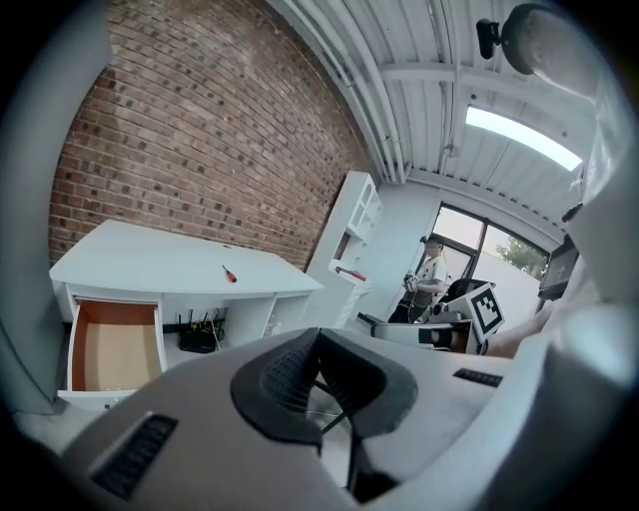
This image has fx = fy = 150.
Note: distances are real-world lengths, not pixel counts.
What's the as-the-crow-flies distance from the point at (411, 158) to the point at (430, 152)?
Approx. 0.42 m.

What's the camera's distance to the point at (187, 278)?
Approx. 0.42 m.

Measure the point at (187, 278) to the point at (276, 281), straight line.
Approx. 0.41 m.

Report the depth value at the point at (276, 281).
Approx. 0.76 m.

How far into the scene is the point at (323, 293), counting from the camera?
Approx. 1.63 m.

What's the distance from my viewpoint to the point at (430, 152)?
Approx. 1.77 m.

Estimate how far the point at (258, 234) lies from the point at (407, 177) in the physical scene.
Approx. 2.80 m.

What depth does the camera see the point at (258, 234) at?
Approx. 1.19 m.

